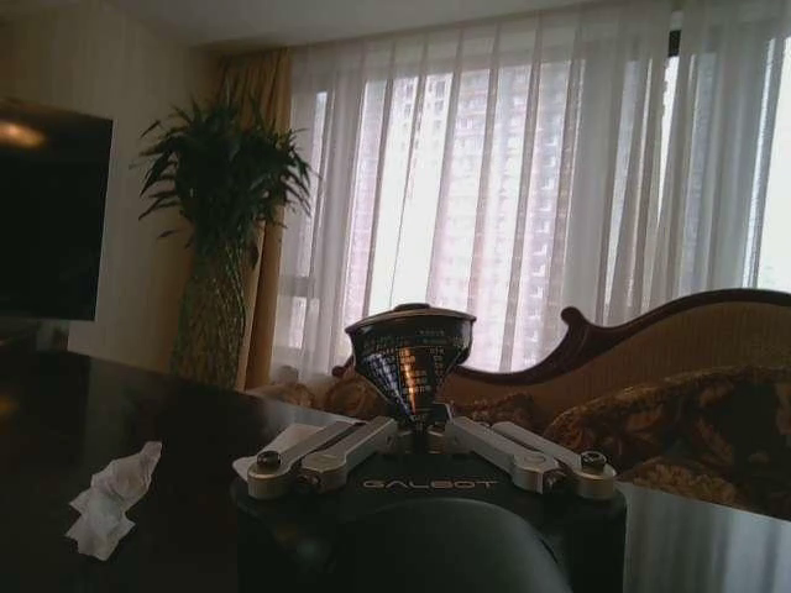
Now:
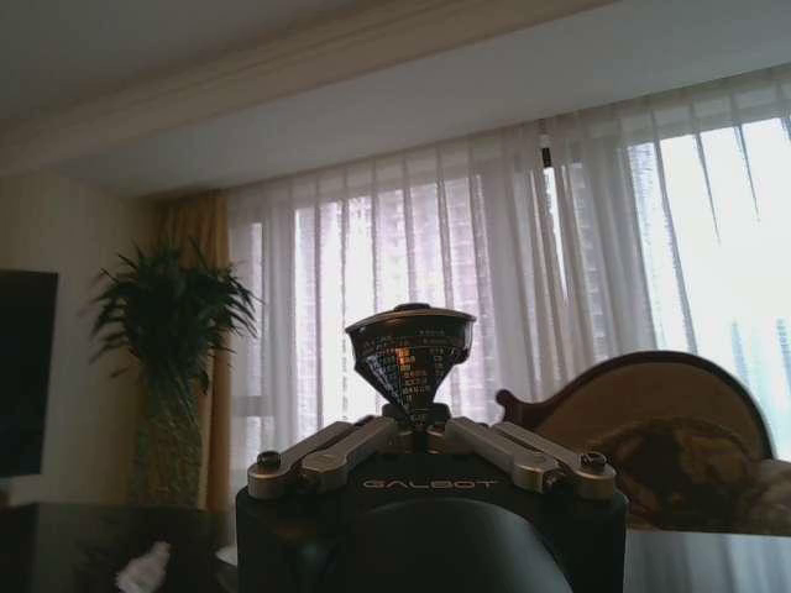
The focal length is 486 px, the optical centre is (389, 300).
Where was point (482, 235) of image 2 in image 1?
[575, 129]
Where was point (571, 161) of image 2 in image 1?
[705, 50]
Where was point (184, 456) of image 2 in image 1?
[228, 326]
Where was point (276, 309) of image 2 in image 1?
[333, 189]
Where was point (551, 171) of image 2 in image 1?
[676, 61]
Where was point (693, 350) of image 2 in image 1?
out of view
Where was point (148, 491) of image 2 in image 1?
[192, 353]
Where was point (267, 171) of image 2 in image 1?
[340, 29]
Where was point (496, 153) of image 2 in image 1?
[611, 33]
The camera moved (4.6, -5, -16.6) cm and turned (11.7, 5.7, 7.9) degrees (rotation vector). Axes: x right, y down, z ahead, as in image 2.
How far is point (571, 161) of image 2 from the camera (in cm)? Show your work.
Same point in image 1: (705, 50)
Lens distortion: small
Corrected for the turn = (705, 50) rotated by (-11.7, -5.7, -7.9) degrees = (593, 142)
Shift in x = 593 - 571 = 22 px
Pixels from centre = 593 - 389 = 204 px
Depth = (focal length × move right - pixels from centre × move ahead) / shift = (486 × 4.6 - 204 × (-16.6)) / 22 = (2235.6 - (-3386.4)) / 22 = 5622 / 22 = 255.5 cm
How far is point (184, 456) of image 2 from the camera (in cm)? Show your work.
Same point in image 1: (228, 326)
Lens distortion: small
Corrected for the turn = (228, 326) rotated by (-11.7, -5.7, -7.9) degrees = (178, 459)
Shift in x = 178 - 184 = -6 px, too small to triangulate
Depth by eye ≈ 217.7 cm
